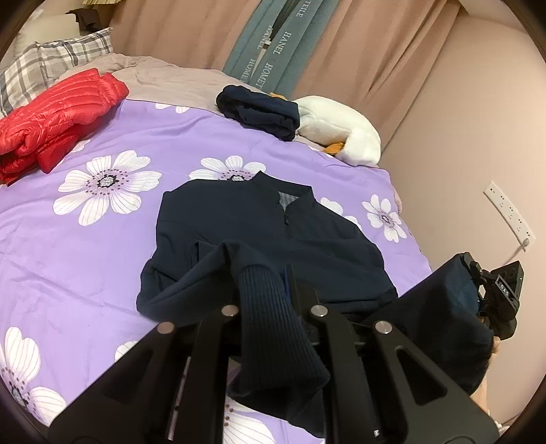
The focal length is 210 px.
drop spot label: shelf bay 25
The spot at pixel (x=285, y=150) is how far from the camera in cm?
72.7 centimetres from the camera.
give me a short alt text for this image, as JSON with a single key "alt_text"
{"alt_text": "Wrist camera view of dark clothing being handled on a bed with a purple floral sheet"}
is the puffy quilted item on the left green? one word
No
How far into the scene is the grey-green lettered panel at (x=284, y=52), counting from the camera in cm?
Maybe 101.0 centimetres.
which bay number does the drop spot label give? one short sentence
The label gives bay 25.
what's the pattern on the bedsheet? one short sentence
It has large white daisy-like flowers on a purple background.
